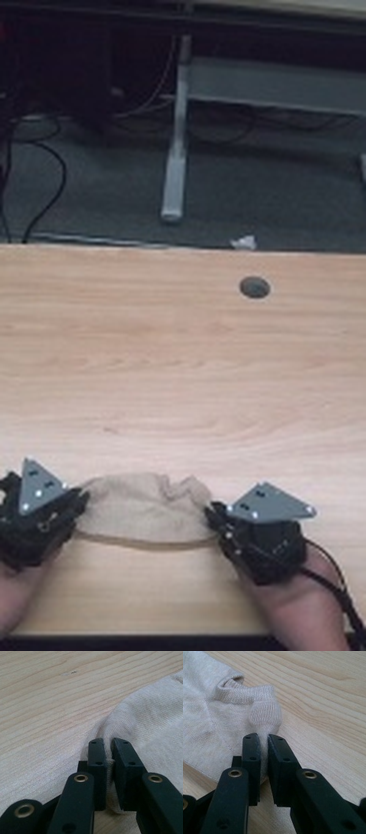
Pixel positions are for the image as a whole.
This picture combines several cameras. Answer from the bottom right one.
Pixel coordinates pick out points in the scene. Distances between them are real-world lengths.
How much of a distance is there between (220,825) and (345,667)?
20.3 centimetres

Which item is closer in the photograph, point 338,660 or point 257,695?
point 257,695

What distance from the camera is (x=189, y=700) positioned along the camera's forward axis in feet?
0.425

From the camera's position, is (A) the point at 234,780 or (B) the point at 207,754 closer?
(A) the point at 234,780

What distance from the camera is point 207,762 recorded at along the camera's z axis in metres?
0.092

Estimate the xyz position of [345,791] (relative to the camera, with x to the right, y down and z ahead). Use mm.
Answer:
(45, 31, 114)

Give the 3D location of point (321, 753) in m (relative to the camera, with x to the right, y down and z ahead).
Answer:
(0.033, 0.008, 0.127)

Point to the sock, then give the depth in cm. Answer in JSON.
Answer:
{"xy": [187, 708], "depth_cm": 12.2}

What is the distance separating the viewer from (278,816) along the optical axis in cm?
9.9

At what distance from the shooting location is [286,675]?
0.172m

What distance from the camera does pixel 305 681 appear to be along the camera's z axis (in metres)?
0.170

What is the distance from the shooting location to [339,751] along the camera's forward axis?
0.427 feet

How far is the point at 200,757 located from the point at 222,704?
0.180ft

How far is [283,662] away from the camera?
18.4 cm

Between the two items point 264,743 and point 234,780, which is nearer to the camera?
point 234,780

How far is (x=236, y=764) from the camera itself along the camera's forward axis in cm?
8.1

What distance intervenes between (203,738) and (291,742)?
2.53 inches

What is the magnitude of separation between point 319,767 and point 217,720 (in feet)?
0.264
